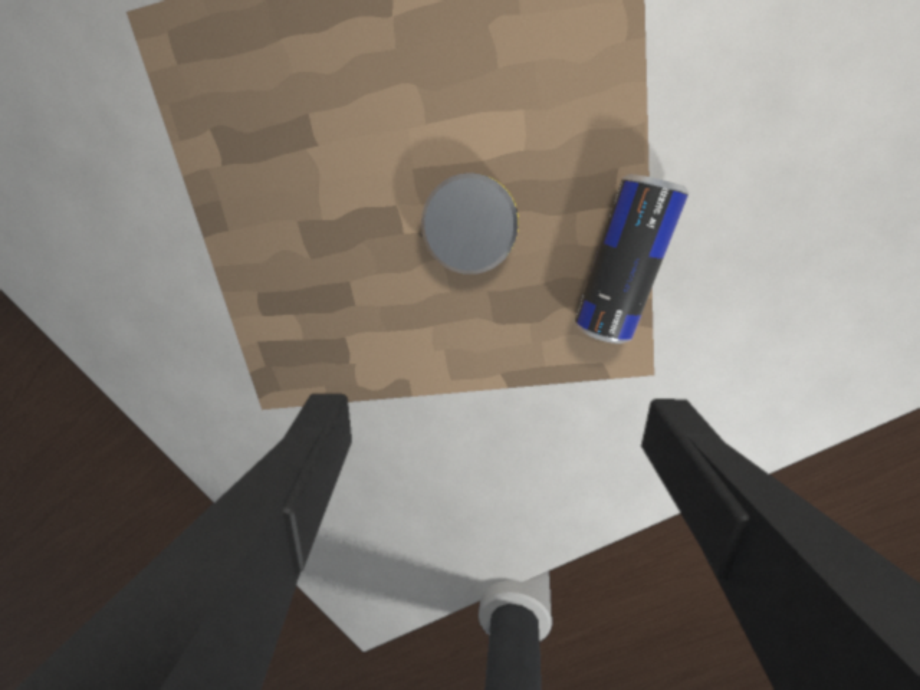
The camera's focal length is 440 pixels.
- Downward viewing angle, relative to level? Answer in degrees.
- 68°.
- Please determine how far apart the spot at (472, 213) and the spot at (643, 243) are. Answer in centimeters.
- 14.1 centimeters.
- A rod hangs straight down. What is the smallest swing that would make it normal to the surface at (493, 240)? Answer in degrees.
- 0°.
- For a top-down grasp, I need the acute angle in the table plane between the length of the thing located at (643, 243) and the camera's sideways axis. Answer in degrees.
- 77°.
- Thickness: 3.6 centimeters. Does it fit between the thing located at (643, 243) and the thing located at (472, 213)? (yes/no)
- Yes.
